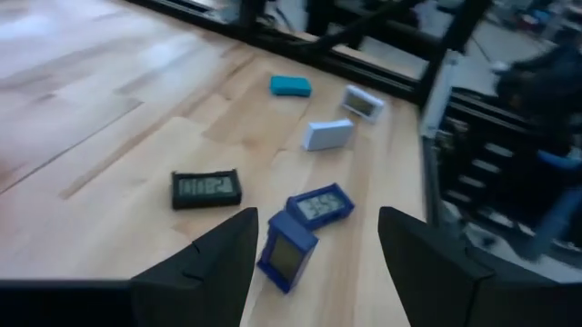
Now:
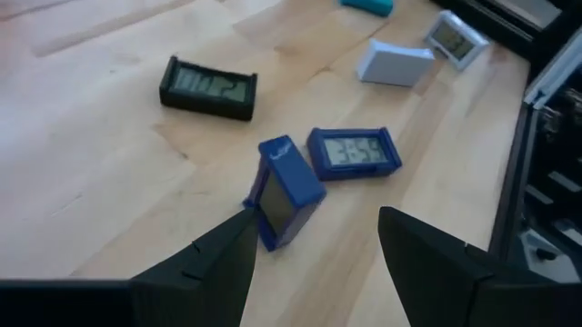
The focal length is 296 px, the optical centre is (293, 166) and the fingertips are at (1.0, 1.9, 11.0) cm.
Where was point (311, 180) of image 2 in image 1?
[307, 234]
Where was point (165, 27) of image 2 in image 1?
[153, 149]
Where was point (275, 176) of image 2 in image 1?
[282, 236]
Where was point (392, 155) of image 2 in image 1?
[346, 201]
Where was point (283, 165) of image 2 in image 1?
[285, 227]
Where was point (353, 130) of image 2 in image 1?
[315, 190]
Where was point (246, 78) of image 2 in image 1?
[229, 173]
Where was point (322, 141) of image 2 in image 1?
[296, 204]
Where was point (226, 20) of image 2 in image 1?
[196, 131]
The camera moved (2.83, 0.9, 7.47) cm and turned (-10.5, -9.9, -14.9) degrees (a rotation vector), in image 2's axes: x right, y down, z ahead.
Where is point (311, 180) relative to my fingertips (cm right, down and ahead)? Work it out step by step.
Same point in image 1: (307, 234)
Lens distortion: small
With the camera's turn undone = (307, 234) rotated by (10.5, 9.9, 14.9) degrees = (347, 188)
Shift in x = 347 - 311 = 36 px
Pixels from centre = 347 - 293 = 54 px
Depth = (focal length * move right - pixels from centre * move ahead) / shift = (296 * 2.83 - 54 * 7.47) / 36 = (837.68 - 403.38) / 36 = 434.3 / 36 = 12.1 cm
Right of the camera = (x - centre x) * depth / focal length = (311 - 293) * 12.1 / 296 = 0.7 cm
Down from the camera = (y - centre y) * depth / focal length = (180 - 166) * 12.1 / 296 = 0.6 cm
Offset = (right, down, depth) - fingertips = (0.7, 0.6, 12.1) - (1.0, 1.9, 11.0) = (-0.3, -1.3, 1.1) cm
Would the fingertips close on that exact spot? no
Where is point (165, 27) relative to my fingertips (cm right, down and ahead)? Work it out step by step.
Same point in image 1: (153, 149)
Lens distortion: small
With the camera's turn undone = (153, 149) rotated by (10.5, 9.9, 14.9) degrees = (223, 68)
Shift in x = 223 - 165 = 58 px
Pixels from centre = 223 - 293 = -70 px
Depth = (focal length * move right - pixels from centre * move ahead) / shift = (296 * 2.83 - (-70) * 7.47) / 58 = (837.68 - (-522.9)) / 58 = 1360.58 / 58 = 23.5 cm
Right of the camera = (x - centre x) * depth / focal length = (165 - 293) * 23.5 / 296 = -10.2 cm
Down from the camera = (y - centre y) * depth / focal length = (27 - 166) * 23.5 / 296 = -11.0 cm
Offset = (right, down, depth) - fingertips = (-10.2, -11.0, 23.5) - (1.0, 1.9, 11.0) = (-11.2, -12.9, 12.5) cm
Would the fingertips close on that exact spot? no
